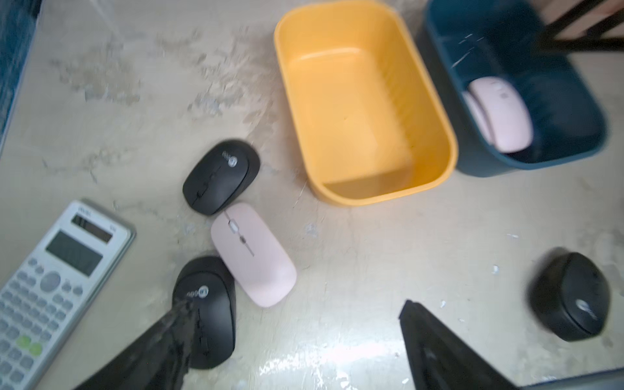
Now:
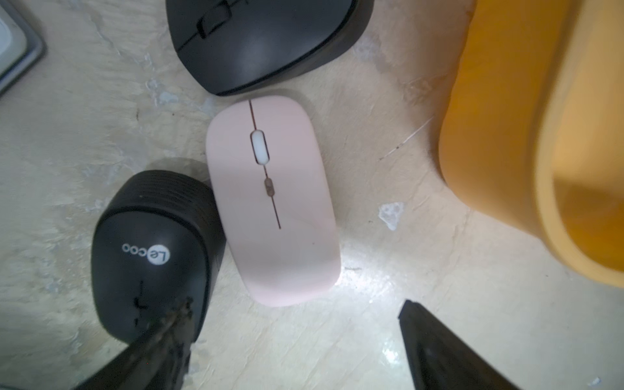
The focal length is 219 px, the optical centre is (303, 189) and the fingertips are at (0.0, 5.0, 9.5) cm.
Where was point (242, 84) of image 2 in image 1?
[219, 206]
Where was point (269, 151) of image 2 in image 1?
[238, 226]
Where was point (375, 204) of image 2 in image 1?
[301, 229]
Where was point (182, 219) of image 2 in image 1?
[210, 271]
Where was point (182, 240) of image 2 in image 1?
[212, 280]
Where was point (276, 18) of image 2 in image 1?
[224, 179]
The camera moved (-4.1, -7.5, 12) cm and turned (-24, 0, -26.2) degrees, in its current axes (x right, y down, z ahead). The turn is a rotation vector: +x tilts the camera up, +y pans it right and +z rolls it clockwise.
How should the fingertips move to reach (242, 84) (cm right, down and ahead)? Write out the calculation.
Same point in image 1: (219, 206)
Lens distortion: small, but non-square pixels can throw off triangulation
Estimated depth ≈ 9.9 cm
Right of the camera ≈ -2.8 cm
Down from the camera ≈ -4.5 cm
Offset = (right, down, depth) - fingertips = (-2.8, -4.5, 9.9) - (0.0, 5.0, 9.5) = (-2.8, -9.5, 0.4) cm
Between the fingers? no
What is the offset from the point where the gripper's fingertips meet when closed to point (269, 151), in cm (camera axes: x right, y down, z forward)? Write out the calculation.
Same point in image 1: (238, 226)
Lens distortion: small, but non-square pixels can throw off triangulation
Estimated depth ≈ 10.5 cm
Right of the camera = (x - centre x) * depth / focal length = (269 - 303) * 10.5 / 219 = -1.6 cm
Down from the camera = (y - centre y) * depth / focal length = (151 - 189) * 10.5 / 219 = -1.8 cm
Offset = (right, down, depth) - fingertips = (-1.6, -1.8, 10.5) - (0.0, 5.0, 9.5) = (-1.6, -6.8, 1.0) cm
Between the fingers? no
